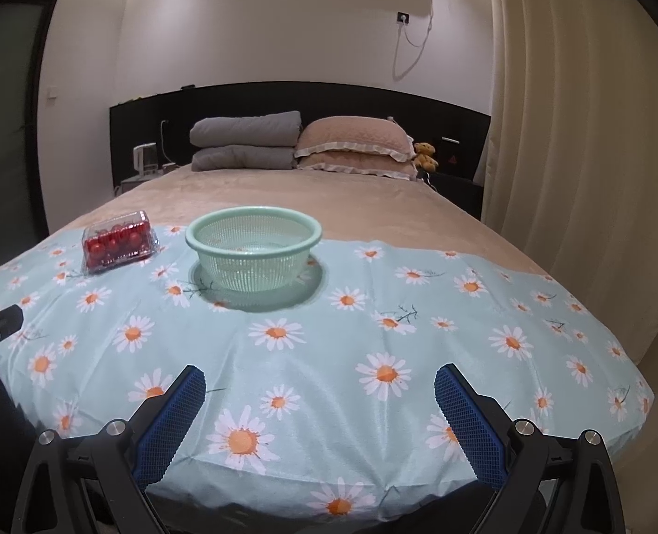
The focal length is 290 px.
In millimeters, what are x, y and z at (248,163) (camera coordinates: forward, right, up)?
(1472, -439, 581)

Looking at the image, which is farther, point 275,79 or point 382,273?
point 275,79

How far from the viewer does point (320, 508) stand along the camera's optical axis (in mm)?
174

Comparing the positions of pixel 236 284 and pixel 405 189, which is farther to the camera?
pixel 405 189

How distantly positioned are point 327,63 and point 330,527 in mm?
2218

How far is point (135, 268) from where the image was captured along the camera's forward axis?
42.7cm

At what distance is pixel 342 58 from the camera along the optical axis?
1.626 m

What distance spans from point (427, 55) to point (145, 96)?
217.7cm

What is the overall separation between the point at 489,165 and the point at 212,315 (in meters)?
1.836

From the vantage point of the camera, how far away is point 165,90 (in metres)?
1.646

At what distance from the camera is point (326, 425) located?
0.230 m

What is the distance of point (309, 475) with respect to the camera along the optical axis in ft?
0.627

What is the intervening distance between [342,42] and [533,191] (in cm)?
157.0

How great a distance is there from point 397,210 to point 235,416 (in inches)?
30.65

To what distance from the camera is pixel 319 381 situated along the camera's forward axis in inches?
10.62

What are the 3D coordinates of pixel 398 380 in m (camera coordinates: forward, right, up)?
(0.275, 0.073, -0.117)

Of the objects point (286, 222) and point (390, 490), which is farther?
point (286, 222)

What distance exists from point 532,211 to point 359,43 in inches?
62.10

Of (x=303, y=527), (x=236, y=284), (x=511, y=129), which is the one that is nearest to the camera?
(x=303, y=527)

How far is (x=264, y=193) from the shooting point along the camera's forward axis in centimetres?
93.3

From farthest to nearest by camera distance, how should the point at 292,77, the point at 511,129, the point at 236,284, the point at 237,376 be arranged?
1. the point at 292,77
2. the point at 511,129
3. the point at 236,284
4. the point at 237,376

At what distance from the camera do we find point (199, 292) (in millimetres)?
383

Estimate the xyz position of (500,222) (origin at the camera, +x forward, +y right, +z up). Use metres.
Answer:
(1.509, 1.039, 0.285)
